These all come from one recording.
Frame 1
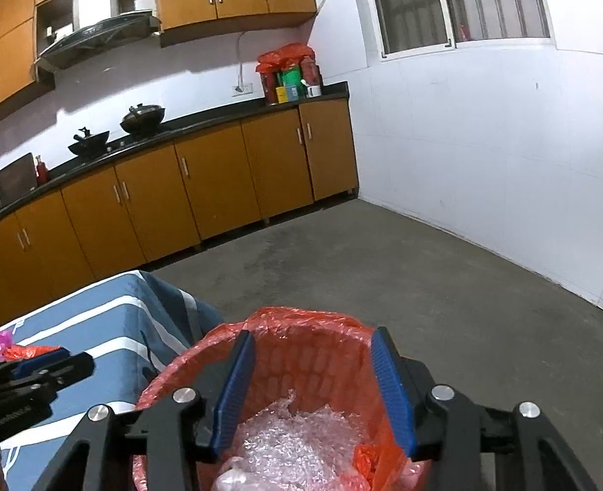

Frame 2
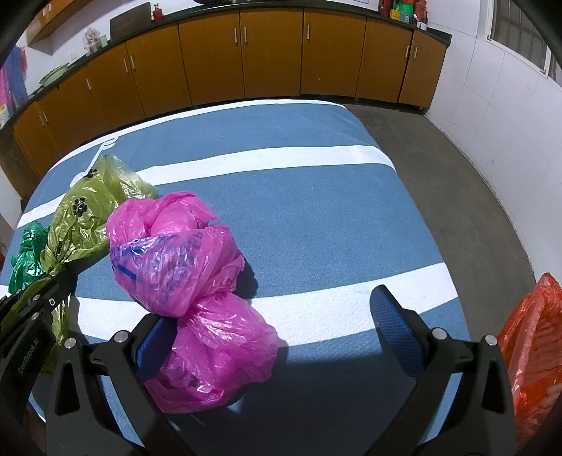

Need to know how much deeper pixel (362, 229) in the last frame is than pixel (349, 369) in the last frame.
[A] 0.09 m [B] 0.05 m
B
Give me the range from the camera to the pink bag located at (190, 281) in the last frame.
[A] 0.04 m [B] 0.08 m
B
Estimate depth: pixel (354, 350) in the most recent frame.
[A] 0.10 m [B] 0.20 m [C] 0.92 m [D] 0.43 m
A
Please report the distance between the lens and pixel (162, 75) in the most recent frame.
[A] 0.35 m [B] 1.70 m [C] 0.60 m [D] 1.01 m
D
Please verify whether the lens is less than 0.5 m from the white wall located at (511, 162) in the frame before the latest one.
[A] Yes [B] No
B
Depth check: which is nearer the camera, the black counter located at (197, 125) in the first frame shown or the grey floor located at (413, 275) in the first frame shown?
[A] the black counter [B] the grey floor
B
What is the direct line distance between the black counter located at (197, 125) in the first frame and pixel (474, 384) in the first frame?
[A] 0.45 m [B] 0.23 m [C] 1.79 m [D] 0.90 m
C
